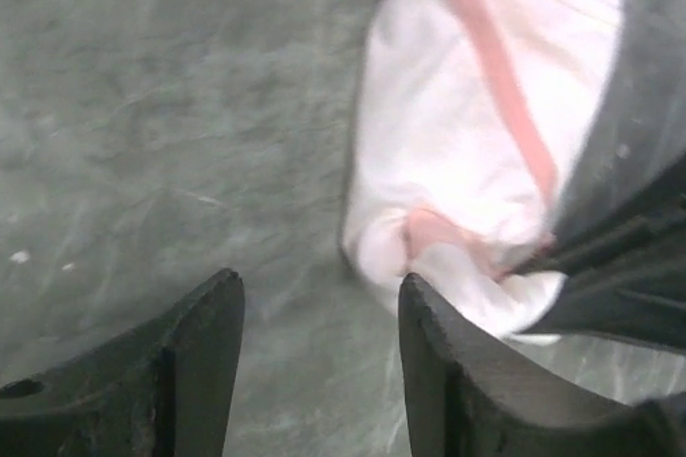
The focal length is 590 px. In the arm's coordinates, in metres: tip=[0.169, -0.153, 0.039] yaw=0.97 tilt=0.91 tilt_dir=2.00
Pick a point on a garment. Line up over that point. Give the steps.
Garment: pixel (500, 14)
Spot straight below the gripper: (264, 256)
Gap right in the picture: about 0.076 m
Gap up in the picture: about 0.075 m
Picture right, in the arm's axes = (cos(yaw), sin(yaw)) = (cos(0.97), sin(0.97)) = (0.565, 0.825)
Picture up, in the arm's axes = (-sin(yaw), cos(yaw)) = (-0.825, 0.565)
Move = gap right * picture right + gap up * picture up = 0.076 * (0.565, 0.825) + 0.075 * (-0.825, 0.565) = (-0.019, 0.105) m
Goal = tip + move = (0.169, -0.153) + (-0.019, 0.105) = (0.150, -0.048) m
Length of the move = sqrt((-0.019)^2 + 0.105^2) = 0.107 m
Lined up to begin with (within 0.02 m)? 0.107 >= 0.02, so no
